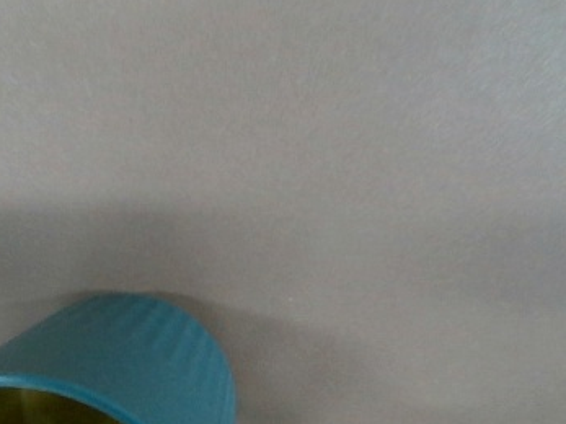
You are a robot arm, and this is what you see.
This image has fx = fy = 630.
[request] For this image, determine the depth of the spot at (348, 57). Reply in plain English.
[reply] 20.8 cm, roughly.
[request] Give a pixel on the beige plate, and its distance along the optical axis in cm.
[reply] No beige plate in view, so I can't say.
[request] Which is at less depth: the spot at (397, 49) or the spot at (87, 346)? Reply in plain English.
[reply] The spot at (87, 346) is in front.
